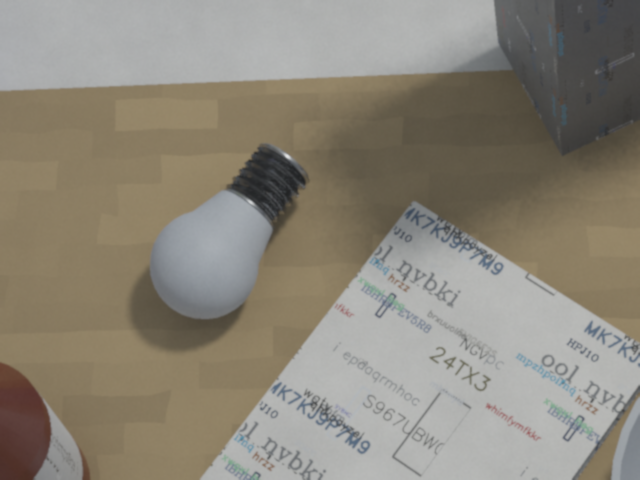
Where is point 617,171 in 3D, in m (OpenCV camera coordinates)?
(0.120, -0.028, 0.894)

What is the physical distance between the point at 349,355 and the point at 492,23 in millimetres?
161

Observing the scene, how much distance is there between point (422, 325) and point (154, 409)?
0.366 ft

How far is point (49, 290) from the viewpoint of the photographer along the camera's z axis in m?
0.904

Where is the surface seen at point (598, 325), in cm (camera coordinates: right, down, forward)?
(10.8, 3.3, 85.9)

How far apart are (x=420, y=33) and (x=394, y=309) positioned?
0.422 feet

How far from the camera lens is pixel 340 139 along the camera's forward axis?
0.914 metres

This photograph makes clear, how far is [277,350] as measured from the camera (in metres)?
0.882

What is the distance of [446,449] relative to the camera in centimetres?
84.8

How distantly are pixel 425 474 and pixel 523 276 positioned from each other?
0.089 meters

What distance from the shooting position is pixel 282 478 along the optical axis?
33.51 inches

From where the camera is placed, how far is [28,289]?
0.906 metres

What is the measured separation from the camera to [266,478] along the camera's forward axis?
0.852 metres

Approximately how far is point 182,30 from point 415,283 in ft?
0.523

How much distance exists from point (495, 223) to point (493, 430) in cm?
9.1

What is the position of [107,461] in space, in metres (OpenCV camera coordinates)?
(-0.084, 0.087, 0.873)

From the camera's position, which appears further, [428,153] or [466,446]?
[428,153]

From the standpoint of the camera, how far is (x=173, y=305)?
86.8cm

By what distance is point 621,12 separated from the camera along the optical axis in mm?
809
